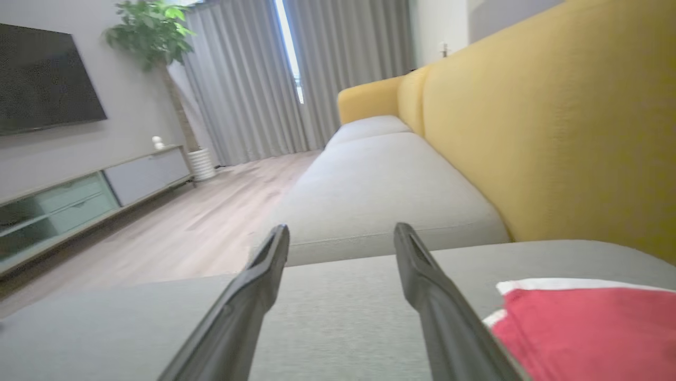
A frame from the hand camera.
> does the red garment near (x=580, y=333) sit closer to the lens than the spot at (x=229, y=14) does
yes
